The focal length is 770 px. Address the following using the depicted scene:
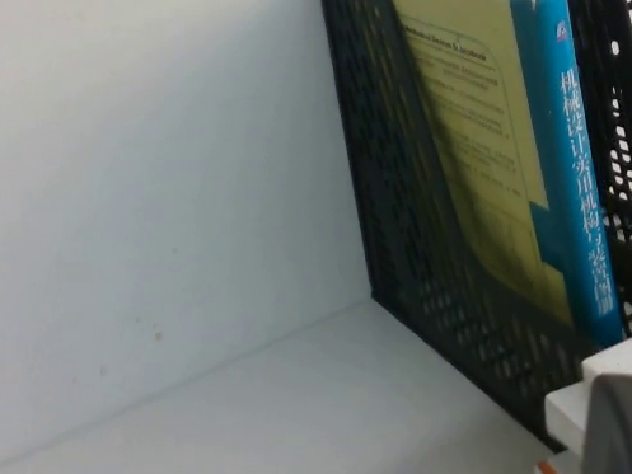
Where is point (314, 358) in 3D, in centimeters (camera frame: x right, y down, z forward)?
(-0.1, 9.3, 58.7)

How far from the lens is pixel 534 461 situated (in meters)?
0.47

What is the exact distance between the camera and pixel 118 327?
548 mm

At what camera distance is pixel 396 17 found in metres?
0.47

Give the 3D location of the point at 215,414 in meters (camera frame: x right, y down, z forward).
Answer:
(-0.070, 0.125, 0.543)

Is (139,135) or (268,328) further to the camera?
(268,328)

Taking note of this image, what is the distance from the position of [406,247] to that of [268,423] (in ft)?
0.52

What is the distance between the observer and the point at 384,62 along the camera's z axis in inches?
19.39

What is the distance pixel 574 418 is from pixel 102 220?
32.5 centimetres

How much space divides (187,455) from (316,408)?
9.1 cm

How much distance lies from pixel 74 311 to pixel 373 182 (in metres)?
0.23

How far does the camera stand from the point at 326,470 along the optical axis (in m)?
0.48

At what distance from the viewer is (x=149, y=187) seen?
1.721 ft

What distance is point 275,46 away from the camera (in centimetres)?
53.4

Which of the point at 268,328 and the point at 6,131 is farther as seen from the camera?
the point at 268,328

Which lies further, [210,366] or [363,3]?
[210,366]

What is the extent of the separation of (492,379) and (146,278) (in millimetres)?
247

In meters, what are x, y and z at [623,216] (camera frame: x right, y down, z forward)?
(0.240, -0.016, 0.597)

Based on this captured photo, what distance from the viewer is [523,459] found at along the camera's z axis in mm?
472

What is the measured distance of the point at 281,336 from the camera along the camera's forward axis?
623mm
